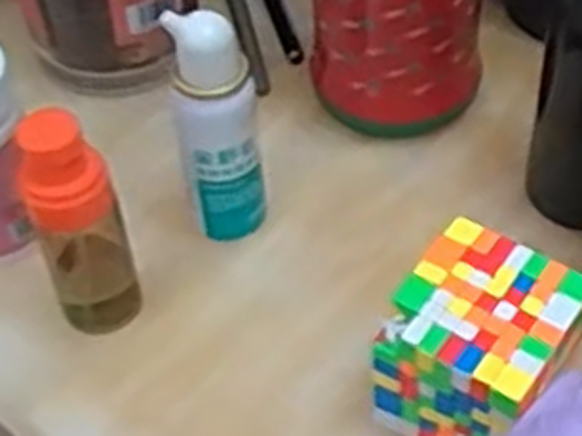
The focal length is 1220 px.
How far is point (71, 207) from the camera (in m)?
0.47
